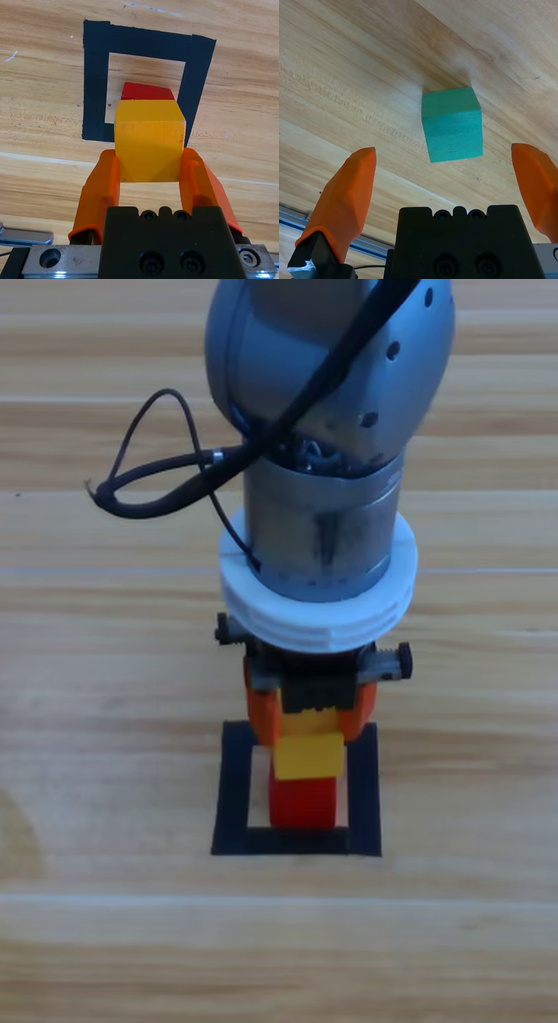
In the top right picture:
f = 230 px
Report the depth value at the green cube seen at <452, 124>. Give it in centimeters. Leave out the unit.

15.5

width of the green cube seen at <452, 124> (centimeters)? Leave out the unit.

4.0

